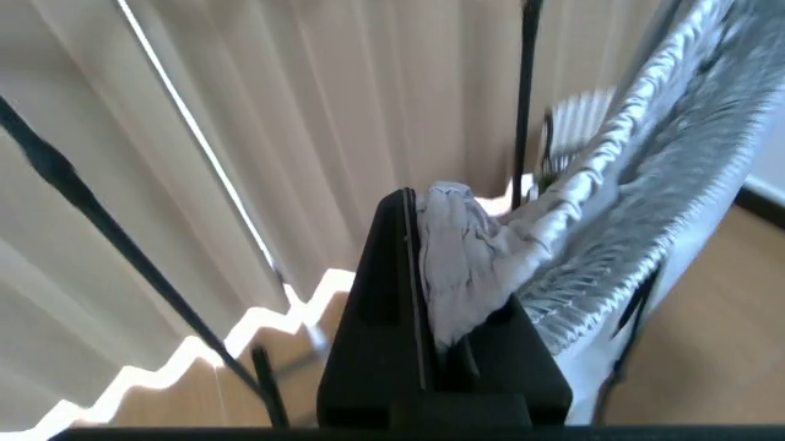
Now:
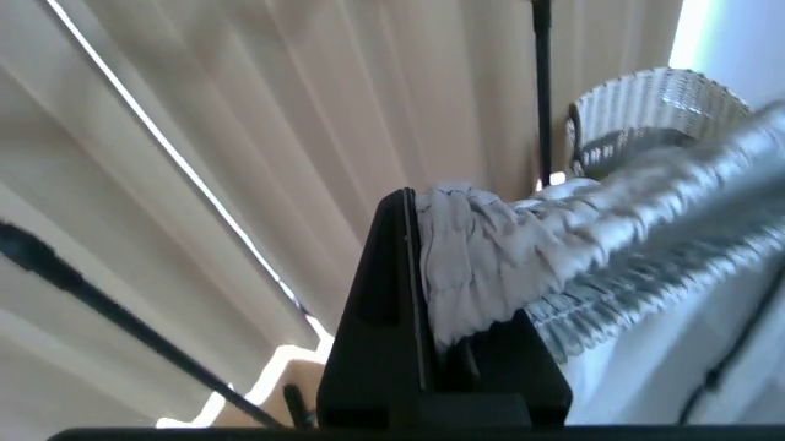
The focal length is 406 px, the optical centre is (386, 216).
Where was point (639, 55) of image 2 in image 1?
[613, 76]
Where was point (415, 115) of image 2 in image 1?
[407, 101]
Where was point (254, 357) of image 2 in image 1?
[226, 316]
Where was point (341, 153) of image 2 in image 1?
[335, 127]
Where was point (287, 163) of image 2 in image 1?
[284, 129]
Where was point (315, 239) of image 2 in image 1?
[300, 207]
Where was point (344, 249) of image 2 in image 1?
[325, 219]
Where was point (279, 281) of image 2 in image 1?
[260, 242]
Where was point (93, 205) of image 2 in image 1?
[94, 143]
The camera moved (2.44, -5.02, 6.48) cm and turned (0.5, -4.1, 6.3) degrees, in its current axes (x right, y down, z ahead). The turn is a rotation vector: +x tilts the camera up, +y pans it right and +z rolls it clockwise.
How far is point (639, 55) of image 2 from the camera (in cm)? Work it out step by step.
In image 1: (613, 76)
Lens distortion: small
With the camera's turn undone = (613, 76) rotated by (-0.5, 4.1, -6.3) degrees = (634, 47)
Parallax in y = 47 - 55 = -8 px, too small to triangulate
Estimated depth: about 118.6 cm
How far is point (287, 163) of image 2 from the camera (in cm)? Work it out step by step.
In image 1: (284, 129)
Lens distortion: small
With the camera's turn undone = (284, 129) rotated by (-0.5, 4.1, -6.3) degrees = (306, 144)
Parallax in x = 306 - 287 = 19 px
Pixels from centre = 306 - 386 = -80 px
Depth = (focal length * move right - pixels from centre * move ahead) / parallax = (406 * 2.44 - (-80) * 6.48) / 19 = (990.64 - (-518.4)) / 19 = 1509.04 / 19 = 79.4 cm
